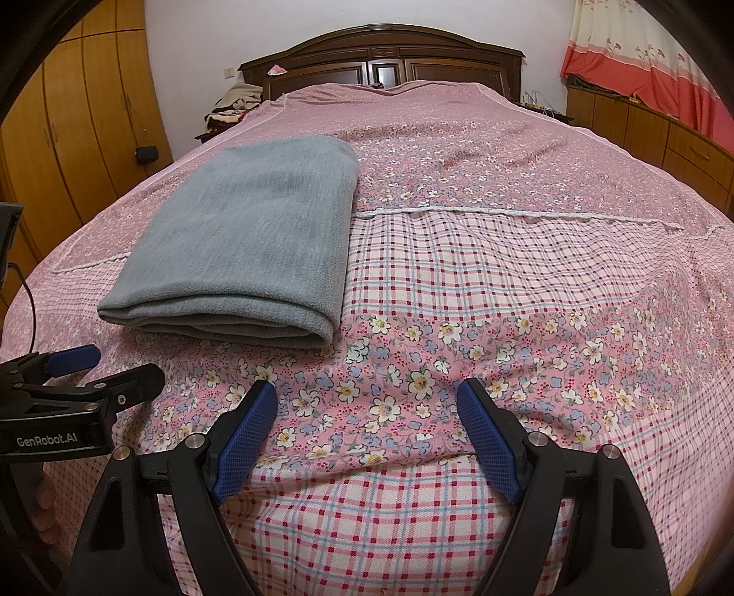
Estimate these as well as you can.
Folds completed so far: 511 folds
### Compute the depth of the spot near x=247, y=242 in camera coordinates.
The spot near x=247, y=242 sits about 124 mm away.

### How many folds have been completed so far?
511 folds

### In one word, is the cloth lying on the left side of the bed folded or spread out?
Folded

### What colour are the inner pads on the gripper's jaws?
The inner pads on the gripper's jaws are blue.

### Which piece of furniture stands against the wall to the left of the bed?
A wooden wardrobe

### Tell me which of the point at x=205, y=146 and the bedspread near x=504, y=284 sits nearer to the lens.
the bedspread near x=504, y=284

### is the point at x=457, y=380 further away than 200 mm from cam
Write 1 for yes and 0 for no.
0

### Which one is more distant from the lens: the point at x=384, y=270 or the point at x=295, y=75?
Looks like the point at x=295, y=75.

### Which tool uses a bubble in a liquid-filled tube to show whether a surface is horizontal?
A spirit level

